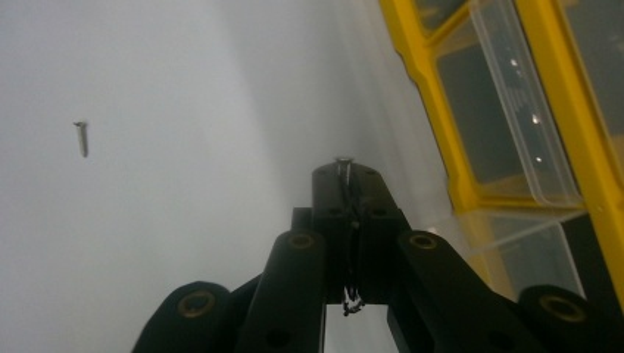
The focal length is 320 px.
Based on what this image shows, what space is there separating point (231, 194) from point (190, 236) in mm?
42

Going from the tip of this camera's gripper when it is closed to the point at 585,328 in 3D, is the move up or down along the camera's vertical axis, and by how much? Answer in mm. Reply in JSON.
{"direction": "down", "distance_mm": 18}

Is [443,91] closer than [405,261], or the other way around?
[405,261]

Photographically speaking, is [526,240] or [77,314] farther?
[77,314]

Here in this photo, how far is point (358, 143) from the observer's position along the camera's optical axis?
0.250 meters

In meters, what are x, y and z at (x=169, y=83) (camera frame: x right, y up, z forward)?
(-0.105, 0.069, 0.236)

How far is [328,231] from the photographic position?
8.1 centimetres

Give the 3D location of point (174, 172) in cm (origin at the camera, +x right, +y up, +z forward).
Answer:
(-10.0, 0.2, 23.3)

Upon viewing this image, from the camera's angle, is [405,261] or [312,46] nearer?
[405,261]

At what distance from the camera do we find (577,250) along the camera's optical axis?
0.533 ft

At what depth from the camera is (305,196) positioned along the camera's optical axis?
0.243m

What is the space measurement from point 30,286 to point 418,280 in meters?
0.269

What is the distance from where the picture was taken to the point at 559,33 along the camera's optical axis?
141 millimetres

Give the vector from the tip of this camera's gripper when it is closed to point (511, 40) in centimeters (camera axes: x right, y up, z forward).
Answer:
(8.9, 7.3, 4.3)

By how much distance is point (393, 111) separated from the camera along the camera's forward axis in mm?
255

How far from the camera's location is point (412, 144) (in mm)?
255

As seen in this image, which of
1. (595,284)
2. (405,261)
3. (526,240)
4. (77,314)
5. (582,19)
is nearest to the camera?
(405,261)

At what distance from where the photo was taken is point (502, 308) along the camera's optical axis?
0.053 metres

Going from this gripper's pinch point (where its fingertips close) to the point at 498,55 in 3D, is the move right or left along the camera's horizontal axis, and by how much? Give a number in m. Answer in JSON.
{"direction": "right", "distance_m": 0.085}

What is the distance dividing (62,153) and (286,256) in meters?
0.233

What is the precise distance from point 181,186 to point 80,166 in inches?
2.80

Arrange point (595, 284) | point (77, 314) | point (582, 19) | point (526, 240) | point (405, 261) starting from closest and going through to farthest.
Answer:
point (405, 261), point (582, 19), point (595, 284), point (526, 240), point (77, 314)

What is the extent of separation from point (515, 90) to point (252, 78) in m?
0.172

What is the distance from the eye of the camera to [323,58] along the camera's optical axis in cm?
25.0

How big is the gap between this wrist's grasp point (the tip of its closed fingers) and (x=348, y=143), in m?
0.142

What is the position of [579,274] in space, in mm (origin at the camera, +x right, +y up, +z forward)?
(140, -52, 166)

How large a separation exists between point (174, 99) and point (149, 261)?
0.389 ft
